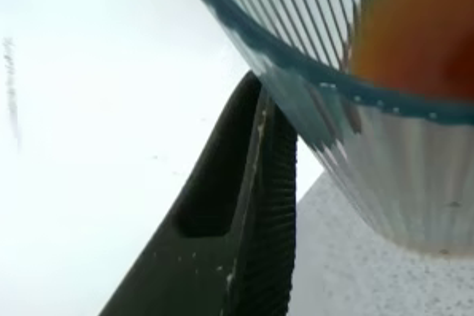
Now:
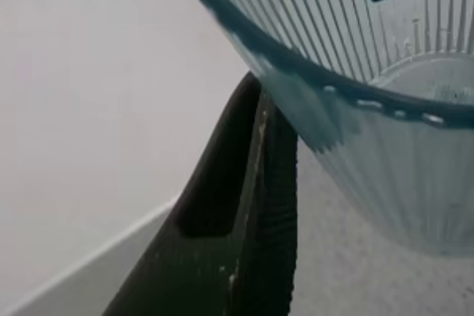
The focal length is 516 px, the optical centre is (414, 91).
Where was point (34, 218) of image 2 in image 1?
hidden
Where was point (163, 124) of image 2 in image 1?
hidden
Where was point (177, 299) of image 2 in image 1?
on the gripper
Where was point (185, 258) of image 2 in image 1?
on the gripper
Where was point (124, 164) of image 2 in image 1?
hidden
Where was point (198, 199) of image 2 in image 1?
on the gripper
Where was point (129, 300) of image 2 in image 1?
on the gripper
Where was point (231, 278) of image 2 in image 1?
on the gripper
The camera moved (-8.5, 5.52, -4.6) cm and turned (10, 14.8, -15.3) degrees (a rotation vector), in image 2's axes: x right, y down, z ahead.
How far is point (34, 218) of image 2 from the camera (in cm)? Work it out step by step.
In image 1: hidden, so can't triangulate
Depth ≈ 46.9 cm
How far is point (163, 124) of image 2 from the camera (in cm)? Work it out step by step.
In image 1: hidden, so can't triangulate
Depth ≈ 40.4 cm
